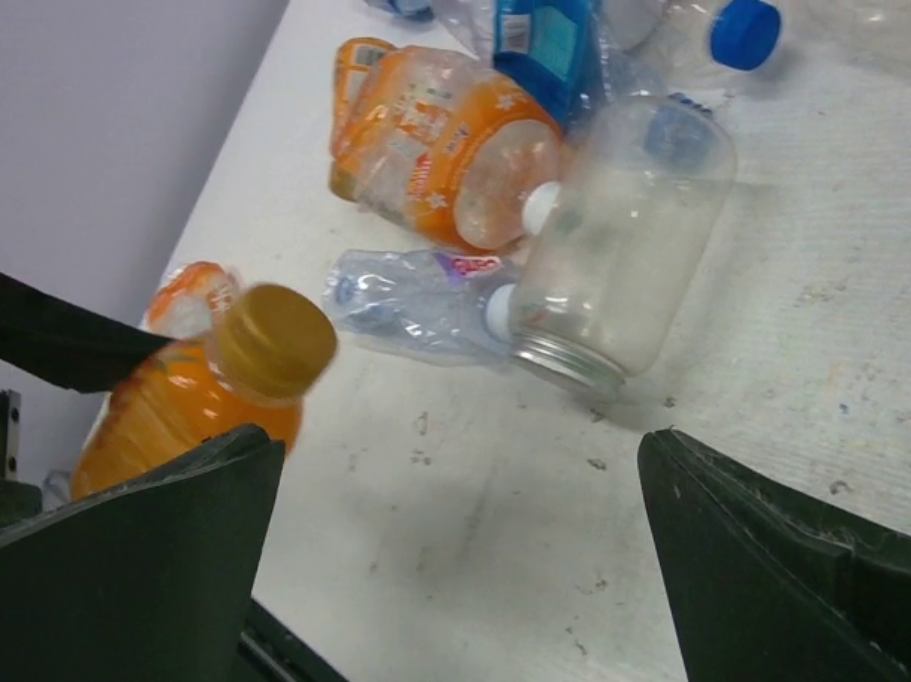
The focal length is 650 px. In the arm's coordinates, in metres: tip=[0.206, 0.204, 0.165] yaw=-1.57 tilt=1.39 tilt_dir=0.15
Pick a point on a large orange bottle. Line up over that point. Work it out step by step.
Large orange bottle: pixel (448, 142)
Spot straight below the gripper: (713, 543)
Gap right in the image ≈ -0.083 m
Gap up in the image ≈ 0.210 m
Image right, in the arm's axes = (cos(yaw), sin(yaw)) = (cos(-1.57), sin(-1.57)) = (0.001, -1.000)
Image up, in the arm's axes = (-sin(yaw), cos(yaw)) = (1.000, 0.001)
Move = gap right · image right + gap up · image up = -0.083 · (0.001, -1.000) + 0.210 · (1.000, 0.001) = (0.210, 0.083) m
Target = tip + move = (0.206, 0.204) + (0.210, 0.083) = (0.416, 0.287) m
Length of the move = √(0.210² + 0.083²) = 0.226 m
Lined up before the move (within 0.02 m)? 0.226 ≥ 0.02, so no
